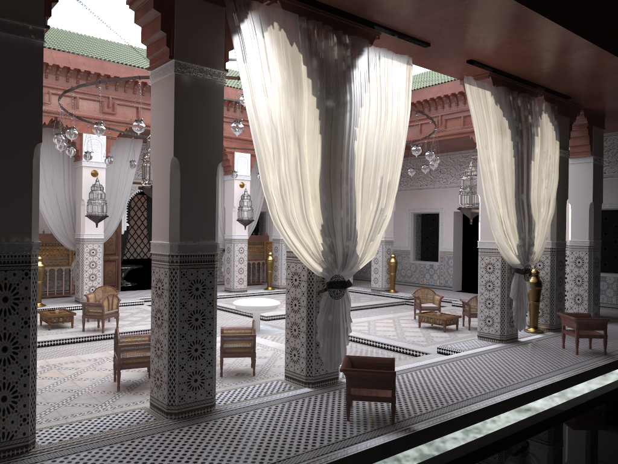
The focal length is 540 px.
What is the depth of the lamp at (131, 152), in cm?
535.0
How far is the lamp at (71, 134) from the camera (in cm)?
445.1
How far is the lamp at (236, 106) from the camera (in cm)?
331.2
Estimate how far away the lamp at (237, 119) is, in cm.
539.8
